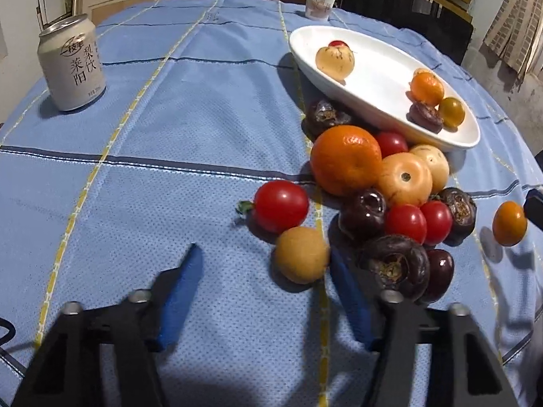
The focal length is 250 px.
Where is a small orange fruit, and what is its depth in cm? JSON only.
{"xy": [344, 156], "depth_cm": 13.3}
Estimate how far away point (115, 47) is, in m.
0.27
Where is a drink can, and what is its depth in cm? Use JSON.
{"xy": [78, 89], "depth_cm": 17.0}
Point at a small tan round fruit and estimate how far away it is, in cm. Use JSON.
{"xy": [302, 253], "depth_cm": 10.9}
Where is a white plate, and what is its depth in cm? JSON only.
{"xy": [375, 89], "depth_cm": 25.1}
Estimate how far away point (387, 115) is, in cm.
16.3
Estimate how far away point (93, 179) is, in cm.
14.2
